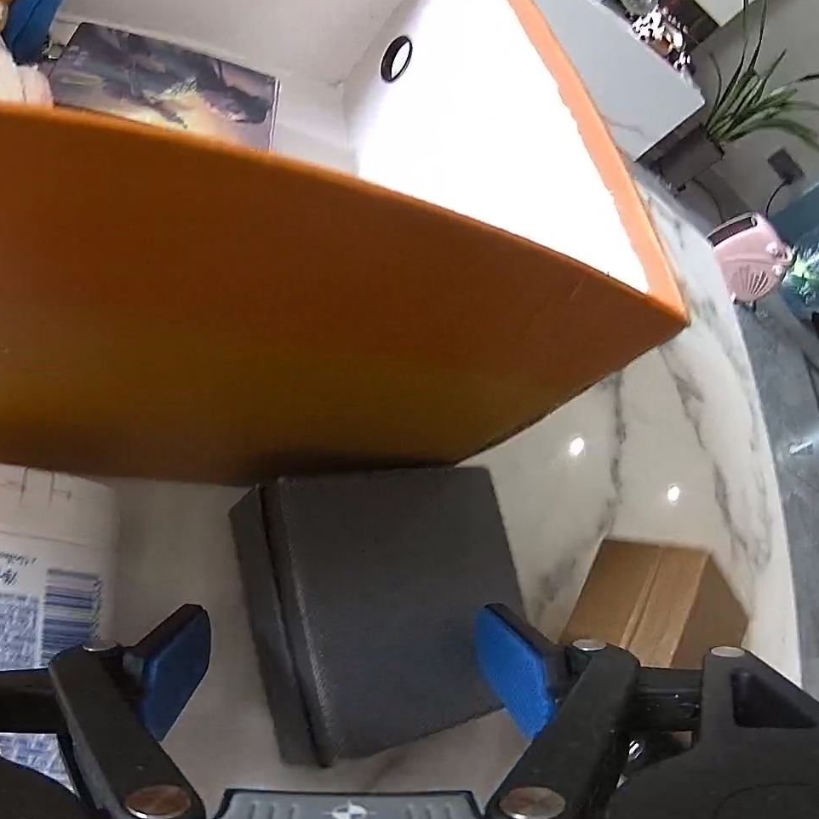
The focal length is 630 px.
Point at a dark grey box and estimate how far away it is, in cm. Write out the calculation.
Location: (380, 604)
Opposite edges: (355, 473), (413, 741)
Apparent span = sqrt((413 - 355)**2 + (741 - 473)**2) = 274 px
True span ~ 6.5 cm
Distance = focal length * true span / apparent span = 630 * 6.5 / 274 = 14.9 cm
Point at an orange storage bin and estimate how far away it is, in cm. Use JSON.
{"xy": [91, 306], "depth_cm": 8.6}
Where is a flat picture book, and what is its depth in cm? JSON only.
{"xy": [168, 85], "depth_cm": 18.2}
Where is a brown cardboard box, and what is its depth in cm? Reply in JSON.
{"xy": [653, 596], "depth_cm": 16.6}
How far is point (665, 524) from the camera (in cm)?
26.5
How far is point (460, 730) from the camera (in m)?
0.175
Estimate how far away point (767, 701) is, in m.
0.073
